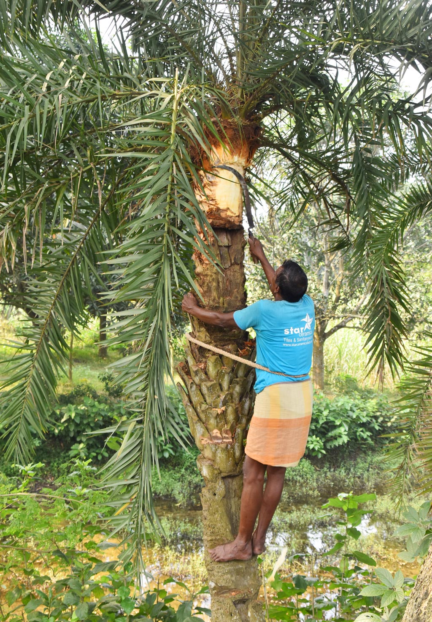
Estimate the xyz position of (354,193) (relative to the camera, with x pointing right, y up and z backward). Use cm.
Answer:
(108, 91, -405)

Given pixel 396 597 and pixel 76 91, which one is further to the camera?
pixel 76 91

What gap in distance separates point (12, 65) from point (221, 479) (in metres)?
2.67

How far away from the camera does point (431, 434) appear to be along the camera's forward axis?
273 cm

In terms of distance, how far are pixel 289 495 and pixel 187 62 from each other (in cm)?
746

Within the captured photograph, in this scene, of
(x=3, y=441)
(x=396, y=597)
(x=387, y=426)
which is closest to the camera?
(x=396, y=597)

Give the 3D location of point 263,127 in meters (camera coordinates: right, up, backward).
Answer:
(0.34, 1.31, -3.69)

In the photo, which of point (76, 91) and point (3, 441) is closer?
point (76, 91)

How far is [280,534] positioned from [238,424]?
5303mm

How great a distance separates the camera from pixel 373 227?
389cm

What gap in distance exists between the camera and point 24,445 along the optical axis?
3.44m

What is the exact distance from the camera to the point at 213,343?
125 inches

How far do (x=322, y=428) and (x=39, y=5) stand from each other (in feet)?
30.3

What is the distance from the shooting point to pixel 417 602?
7.22ft

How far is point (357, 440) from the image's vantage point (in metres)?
11.0

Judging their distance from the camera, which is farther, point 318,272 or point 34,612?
point 318,272

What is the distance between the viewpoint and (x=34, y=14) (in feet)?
11.1

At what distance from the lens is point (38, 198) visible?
318 cm

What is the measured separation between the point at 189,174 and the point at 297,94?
989 millimetres

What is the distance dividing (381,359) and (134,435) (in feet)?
6.21

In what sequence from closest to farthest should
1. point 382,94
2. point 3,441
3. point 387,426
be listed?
point 382,94 < point 3,441 < point 387,426

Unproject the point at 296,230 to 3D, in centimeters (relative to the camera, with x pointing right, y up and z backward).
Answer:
(166, 165, -1069)

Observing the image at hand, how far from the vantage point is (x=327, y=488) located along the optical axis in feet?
30.7
